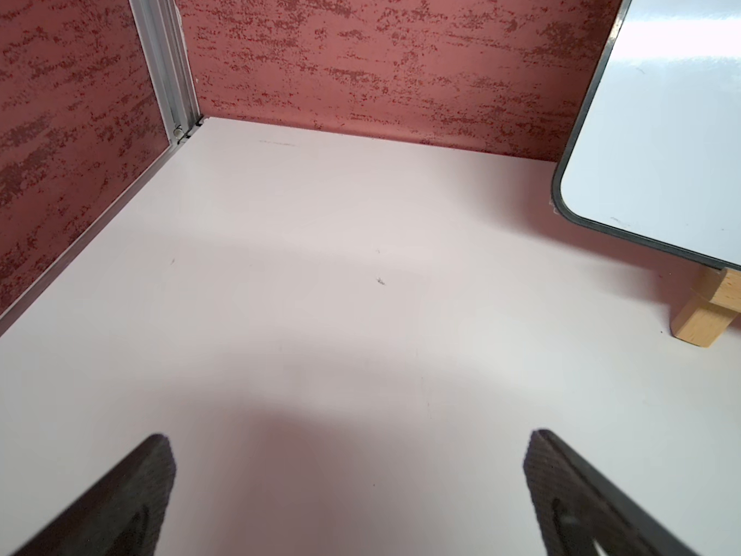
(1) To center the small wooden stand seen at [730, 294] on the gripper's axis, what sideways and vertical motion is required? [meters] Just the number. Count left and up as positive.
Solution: -0.214, -0.030
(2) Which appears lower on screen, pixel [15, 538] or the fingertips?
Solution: pixel [15, 538]
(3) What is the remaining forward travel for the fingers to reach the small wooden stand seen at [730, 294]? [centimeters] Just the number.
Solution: 10.9
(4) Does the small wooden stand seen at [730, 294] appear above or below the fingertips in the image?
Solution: above
